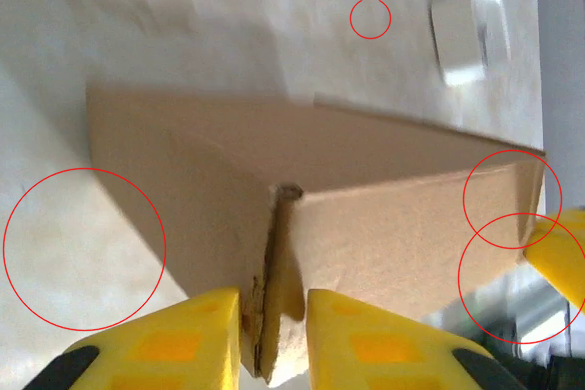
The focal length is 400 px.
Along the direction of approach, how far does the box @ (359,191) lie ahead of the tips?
1.3cm.
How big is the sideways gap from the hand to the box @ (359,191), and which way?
Something like 2.0cm right.
